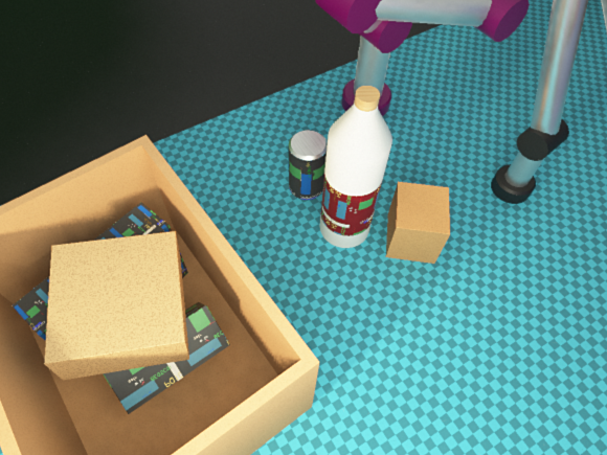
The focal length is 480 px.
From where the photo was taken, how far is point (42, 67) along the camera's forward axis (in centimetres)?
241.0

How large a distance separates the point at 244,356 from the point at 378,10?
58.0 cm

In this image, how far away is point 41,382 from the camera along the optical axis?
64.4 centimetres

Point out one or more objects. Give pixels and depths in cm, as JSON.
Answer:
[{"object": "box", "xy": [418, 222], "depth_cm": 75.5}, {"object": "can", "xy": [307, 164], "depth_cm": 80.1}, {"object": "bottle", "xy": [354, 171], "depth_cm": 66.1}]

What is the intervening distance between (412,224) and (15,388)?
0.572 m

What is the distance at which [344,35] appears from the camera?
8.479ft

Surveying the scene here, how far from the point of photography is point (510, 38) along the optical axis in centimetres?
115.1

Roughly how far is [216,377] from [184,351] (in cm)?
13.1

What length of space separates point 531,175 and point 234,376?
1.965 feet

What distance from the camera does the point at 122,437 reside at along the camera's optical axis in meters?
0.669

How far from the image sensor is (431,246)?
2.564 ft

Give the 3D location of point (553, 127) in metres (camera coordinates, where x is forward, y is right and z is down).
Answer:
(0.756, 0.385, -0.155)

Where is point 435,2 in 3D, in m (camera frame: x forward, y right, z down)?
(0.783, 0.214, -0.364)

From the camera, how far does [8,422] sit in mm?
474

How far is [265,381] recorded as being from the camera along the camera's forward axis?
0.715m
